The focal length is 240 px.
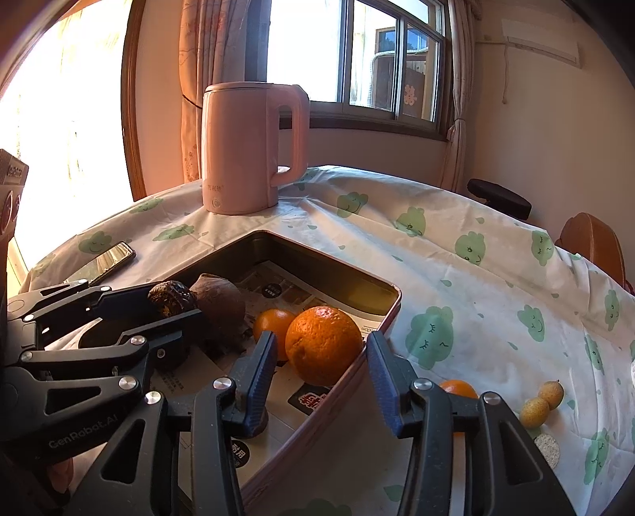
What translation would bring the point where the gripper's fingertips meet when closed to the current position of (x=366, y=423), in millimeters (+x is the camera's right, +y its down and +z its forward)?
(28, 58, 1)

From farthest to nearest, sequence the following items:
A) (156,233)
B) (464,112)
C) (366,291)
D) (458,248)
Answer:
(464,112)
(156,233)
(458,248)
(366,291)

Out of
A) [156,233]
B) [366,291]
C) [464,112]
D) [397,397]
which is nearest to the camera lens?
[397,397]

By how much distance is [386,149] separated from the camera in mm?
1464

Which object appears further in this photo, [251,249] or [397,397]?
[251,249]

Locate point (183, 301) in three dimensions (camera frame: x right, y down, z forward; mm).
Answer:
(-79, 16, 125)

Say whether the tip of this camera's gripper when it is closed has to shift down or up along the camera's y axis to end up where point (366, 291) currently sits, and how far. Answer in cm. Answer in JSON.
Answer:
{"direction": "up", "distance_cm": 2.2}

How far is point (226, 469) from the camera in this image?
4.1cm

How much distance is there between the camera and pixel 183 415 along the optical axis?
0.061 m

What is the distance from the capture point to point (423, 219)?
0.317 m

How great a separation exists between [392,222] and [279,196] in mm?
214

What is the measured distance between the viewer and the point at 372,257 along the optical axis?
0.272 meters

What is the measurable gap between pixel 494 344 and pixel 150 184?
1.161 meters

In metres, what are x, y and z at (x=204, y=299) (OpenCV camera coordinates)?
(-0.078, 0.017, 0.150)

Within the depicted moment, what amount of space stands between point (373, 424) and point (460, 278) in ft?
0.660

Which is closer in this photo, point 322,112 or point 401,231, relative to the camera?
point 401,231

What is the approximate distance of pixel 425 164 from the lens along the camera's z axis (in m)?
1.765

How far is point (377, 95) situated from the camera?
132.1cm

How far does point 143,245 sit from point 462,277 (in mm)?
434

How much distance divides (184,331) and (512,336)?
273 mm

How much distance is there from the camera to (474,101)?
155.0cm

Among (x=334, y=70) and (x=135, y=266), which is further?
(x=334, y=70)

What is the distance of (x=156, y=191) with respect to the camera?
829 millimetres

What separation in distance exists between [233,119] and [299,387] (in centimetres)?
34.7

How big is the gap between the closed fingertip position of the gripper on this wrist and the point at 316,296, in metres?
0.094

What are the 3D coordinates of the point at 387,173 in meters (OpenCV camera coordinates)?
(0.480, -0.710, 1.584)

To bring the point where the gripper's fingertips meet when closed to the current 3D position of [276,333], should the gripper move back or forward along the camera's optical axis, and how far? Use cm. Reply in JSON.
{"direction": "forward", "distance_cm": 2.3}
